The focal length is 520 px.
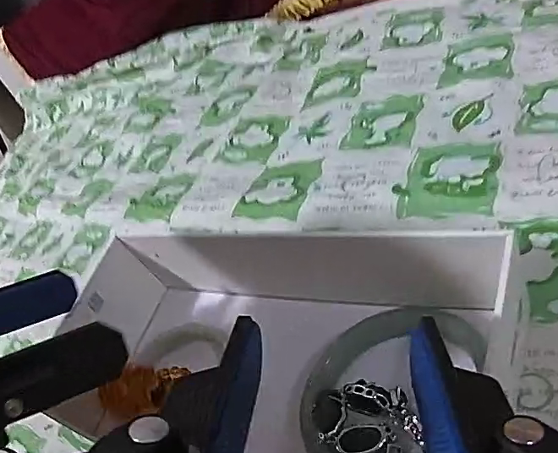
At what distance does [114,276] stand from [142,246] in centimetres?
2.1

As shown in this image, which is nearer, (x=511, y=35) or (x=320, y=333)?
(x=320, y=333)

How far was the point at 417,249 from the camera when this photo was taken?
16.3 centimetres

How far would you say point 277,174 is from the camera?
0.959 feet

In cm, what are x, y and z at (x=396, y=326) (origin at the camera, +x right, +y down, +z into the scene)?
(4.2, 3.7, 18.4)

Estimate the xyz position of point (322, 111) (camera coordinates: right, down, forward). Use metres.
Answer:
(0.026, -0.071, 0.314)

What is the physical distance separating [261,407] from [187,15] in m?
0.369

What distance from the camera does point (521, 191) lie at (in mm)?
199

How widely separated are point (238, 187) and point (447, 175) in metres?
0.125

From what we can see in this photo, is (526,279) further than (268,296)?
No

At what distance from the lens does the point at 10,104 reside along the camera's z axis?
1.062m

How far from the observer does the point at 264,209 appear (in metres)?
0.275

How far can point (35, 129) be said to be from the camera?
620mm

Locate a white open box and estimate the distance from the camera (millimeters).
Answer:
(339, 260), 185 millimeters

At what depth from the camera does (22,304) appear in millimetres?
196

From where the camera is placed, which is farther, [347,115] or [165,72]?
[165,72]

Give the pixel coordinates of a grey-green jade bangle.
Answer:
[390,328]

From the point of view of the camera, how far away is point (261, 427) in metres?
0.191

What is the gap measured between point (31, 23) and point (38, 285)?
0.454 metres
